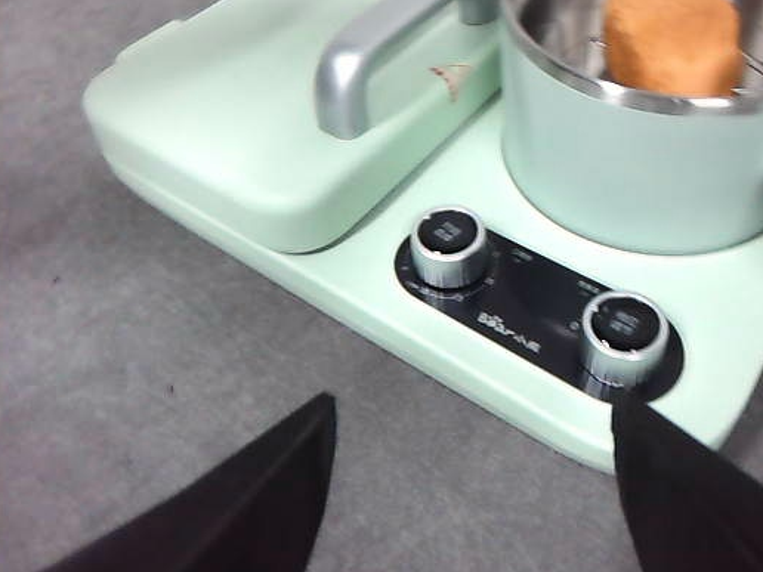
Teleop check: in the wrist view, should I jog up or down to line up with the potato at x=673, y=25, and how far?
Up 60 mm.
need to line the fingers up with the potato at x=673, y=25, which way, left or right?
Right.
The potato at x=673, y=25 — how far ahead of the fingertips along the approach axis?
About 188 mm.
